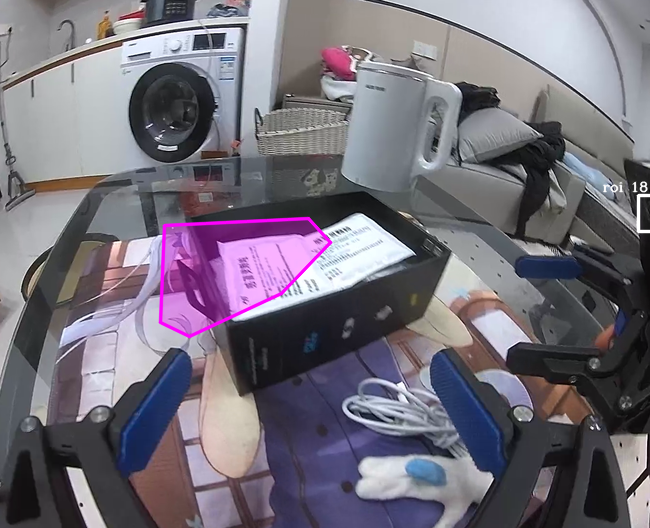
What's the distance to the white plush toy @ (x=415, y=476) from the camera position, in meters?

approximately 0.124 metres

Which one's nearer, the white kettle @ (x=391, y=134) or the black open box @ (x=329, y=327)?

the black open box

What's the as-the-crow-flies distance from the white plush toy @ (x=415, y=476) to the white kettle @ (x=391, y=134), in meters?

approximately 0.474 metres

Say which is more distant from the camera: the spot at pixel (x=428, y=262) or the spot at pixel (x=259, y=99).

the spot at pixel (x=259, y=99)

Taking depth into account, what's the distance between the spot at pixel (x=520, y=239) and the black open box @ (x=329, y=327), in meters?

approximately 1.722 metres

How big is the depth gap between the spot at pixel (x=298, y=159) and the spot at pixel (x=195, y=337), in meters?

approximately 0.389 metres

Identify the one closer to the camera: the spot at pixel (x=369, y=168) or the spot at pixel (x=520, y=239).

the spot at pixel (x=369, y=168)

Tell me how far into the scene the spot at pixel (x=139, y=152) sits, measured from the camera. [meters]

approximately 1.269 metres

